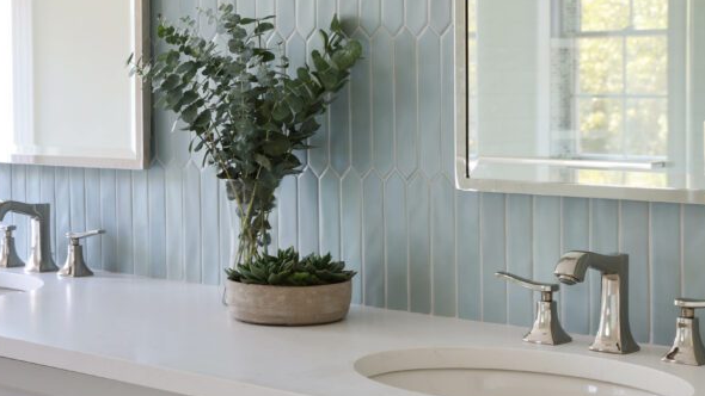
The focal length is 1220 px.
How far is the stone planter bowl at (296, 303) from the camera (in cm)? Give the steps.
Edge pixels: (226, 301), (351, 302)
True size ~ 18.8 cm
Size in the image = sqrt((351 - 226)**2 + (302 - 301)**2) = 125 px
Distance from the camera = focal length * true size / size in the image = 1220 * 18.8 / 125 = 183.5 cm
